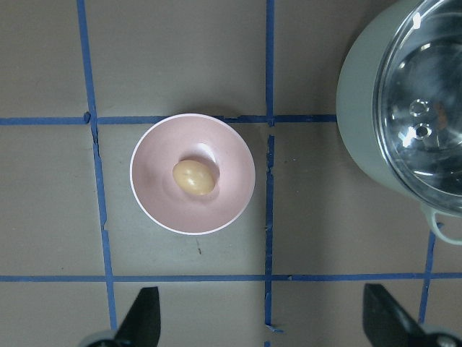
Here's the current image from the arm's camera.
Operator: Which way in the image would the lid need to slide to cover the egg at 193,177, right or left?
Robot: left
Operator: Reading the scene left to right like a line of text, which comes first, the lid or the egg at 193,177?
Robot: the egg
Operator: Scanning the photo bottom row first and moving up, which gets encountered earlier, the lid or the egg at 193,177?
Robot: the egg
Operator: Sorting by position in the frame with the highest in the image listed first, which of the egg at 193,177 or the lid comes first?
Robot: the lid
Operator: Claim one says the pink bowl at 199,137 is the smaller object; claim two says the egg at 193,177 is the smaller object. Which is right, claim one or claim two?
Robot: claim two
